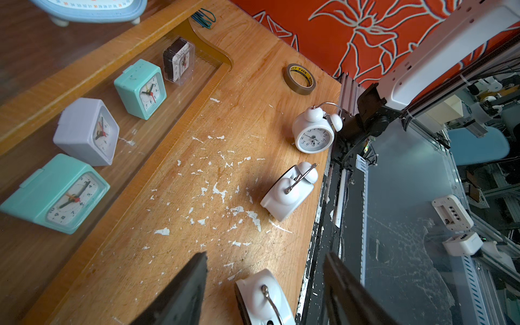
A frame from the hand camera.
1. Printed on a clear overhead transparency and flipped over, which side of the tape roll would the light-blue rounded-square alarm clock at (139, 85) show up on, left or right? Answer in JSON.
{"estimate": "right"}
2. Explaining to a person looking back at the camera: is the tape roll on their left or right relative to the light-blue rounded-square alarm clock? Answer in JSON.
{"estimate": "left"}
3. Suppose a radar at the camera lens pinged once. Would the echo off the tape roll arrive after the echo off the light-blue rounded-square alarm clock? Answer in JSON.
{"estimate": "yes"}
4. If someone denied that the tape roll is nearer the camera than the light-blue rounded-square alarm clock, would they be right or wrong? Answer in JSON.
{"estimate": "right"}
